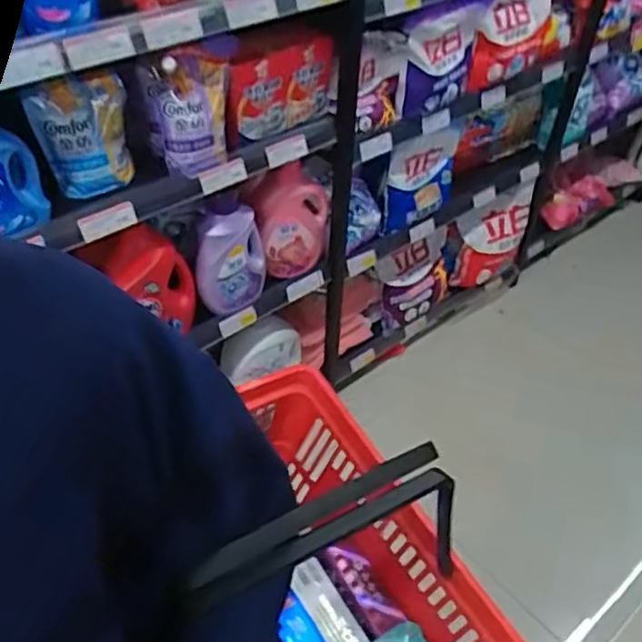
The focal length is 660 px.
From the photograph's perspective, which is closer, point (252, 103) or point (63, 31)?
point (63, 31)

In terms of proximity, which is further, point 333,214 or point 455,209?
point 455,209

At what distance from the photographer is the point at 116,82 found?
1.06 m

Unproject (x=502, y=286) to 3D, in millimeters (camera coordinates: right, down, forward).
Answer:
(611, -115, 2207)

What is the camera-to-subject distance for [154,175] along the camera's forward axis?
3.879 feet

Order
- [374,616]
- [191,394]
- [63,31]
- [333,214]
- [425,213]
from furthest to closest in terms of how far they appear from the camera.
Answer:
[425,213] → [333,214] → [63,31] → [374,616] → [191,394]

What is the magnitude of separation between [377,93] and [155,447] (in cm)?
121.6

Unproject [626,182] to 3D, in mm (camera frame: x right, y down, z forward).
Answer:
(1154, -524, 2477)

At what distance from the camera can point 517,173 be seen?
76.28 inches

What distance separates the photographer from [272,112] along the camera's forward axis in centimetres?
120.4

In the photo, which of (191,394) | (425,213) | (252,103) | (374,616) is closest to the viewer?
(191,394)

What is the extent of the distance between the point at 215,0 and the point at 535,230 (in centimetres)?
165.3

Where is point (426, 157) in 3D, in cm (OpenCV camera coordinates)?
(25.6, -39.8, 159.6)

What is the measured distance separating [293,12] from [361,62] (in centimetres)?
28.2

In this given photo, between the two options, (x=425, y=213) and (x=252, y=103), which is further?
(x=425, y=213)

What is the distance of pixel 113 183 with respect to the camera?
1090 mm

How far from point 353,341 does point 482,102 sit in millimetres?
793

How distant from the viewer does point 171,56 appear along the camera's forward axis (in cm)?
100.6

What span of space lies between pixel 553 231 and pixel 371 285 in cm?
87.3

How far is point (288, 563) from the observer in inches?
18.49

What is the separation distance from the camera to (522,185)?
6.468ft

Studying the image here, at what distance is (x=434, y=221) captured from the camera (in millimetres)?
1736

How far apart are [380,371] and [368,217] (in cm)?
79.5
